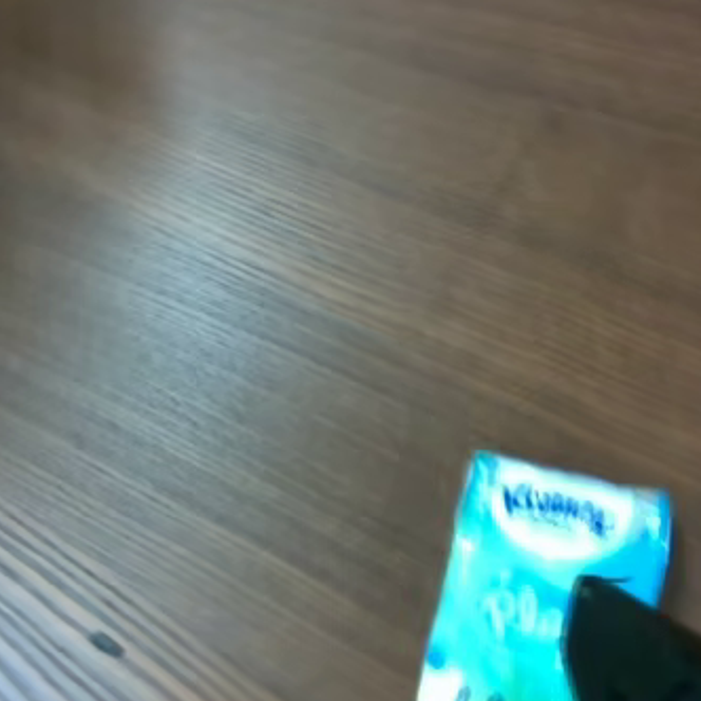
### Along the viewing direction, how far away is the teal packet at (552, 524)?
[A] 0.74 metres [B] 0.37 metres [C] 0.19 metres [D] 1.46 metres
[C]

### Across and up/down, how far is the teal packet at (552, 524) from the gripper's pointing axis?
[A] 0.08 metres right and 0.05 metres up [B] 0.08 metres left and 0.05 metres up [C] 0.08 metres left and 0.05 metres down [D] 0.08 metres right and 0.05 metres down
[D]

